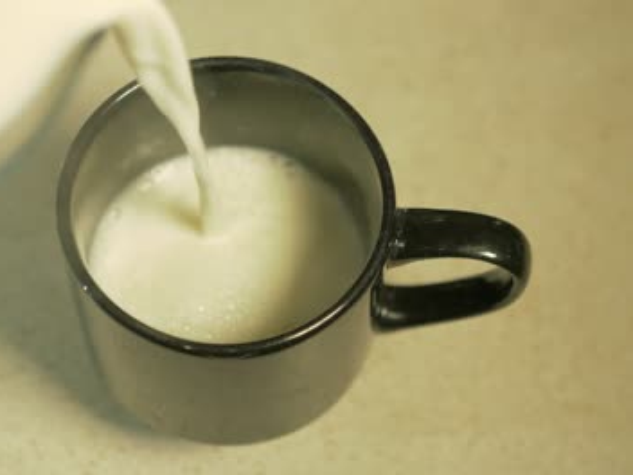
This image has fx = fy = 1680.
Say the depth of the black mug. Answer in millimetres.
402
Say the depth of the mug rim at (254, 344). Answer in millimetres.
395
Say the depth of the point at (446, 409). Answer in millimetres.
463
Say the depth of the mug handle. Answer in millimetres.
411
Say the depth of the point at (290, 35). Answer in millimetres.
537
